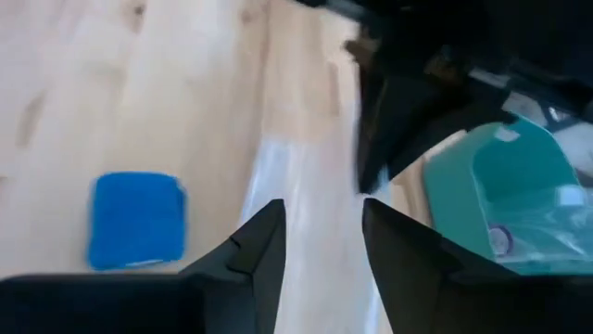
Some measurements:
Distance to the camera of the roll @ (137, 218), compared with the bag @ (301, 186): closer.
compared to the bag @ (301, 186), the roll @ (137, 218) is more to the left in this shot.
